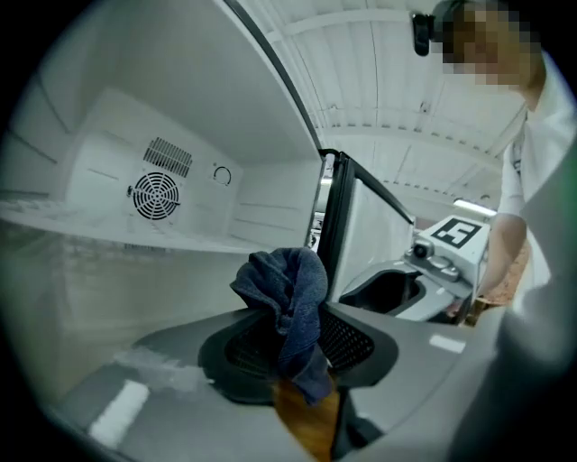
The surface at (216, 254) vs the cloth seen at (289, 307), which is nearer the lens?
The cloth seen at (289, 307), by the look of it.
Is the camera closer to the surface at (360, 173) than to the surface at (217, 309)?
yes
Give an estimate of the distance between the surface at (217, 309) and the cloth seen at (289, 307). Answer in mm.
My estimate is 320 mm.
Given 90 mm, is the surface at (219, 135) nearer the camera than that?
no
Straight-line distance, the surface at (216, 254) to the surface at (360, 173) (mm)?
The distance is about 378 mm.
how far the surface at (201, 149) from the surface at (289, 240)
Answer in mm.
It's about 263 mm.
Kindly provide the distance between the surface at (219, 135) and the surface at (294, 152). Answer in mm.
~147 mm
